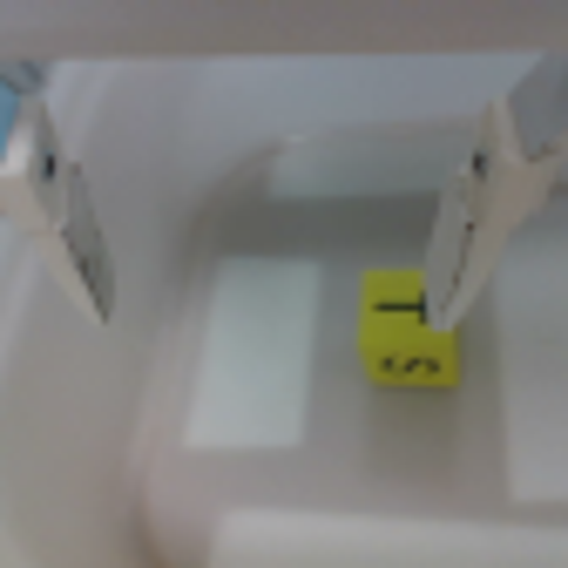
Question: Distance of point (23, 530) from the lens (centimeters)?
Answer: About 22.2 cm.

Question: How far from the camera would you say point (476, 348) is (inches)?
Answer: About 11.4 in.

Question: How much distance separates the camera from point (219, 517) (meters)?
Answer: About 0.278 m.

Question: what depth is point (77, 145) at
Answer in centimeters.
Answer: About 29.0 cm.

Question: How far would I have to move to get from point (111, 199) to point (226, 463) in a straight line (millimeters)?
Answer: About 121 mm.

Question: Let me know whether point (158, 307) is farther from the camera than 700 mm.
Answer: No.

